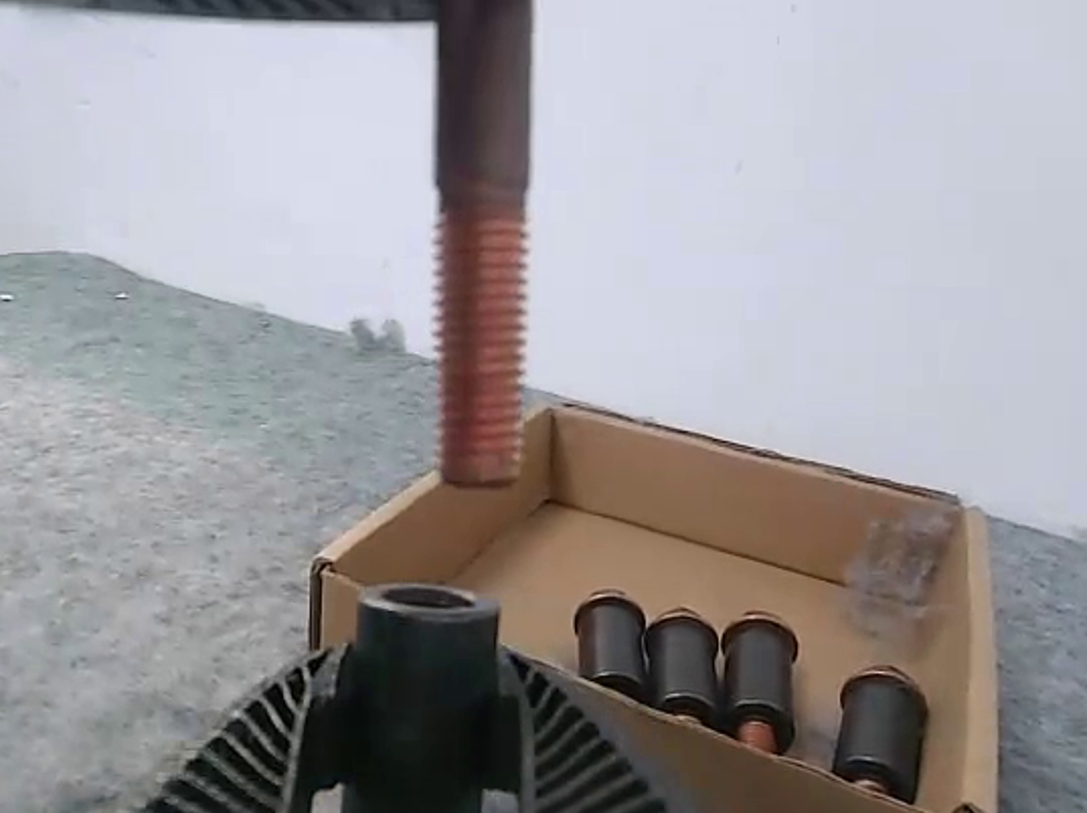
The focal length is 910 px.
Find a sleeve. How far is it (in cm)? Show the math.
Pixel: (417, 789)
Opposite edges: (341, 738), (494, 738)
Span in the image = 494 - 341 = 153 px
Physical span ≈ 2.0 cm
Distance = focal length · physical span / span in the image = 910 · 2.0 / 153 = 11.9 cm
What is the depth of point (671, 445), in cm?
33.8
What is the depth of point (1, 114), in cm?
67.8
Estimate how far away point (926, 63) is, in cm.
37.4
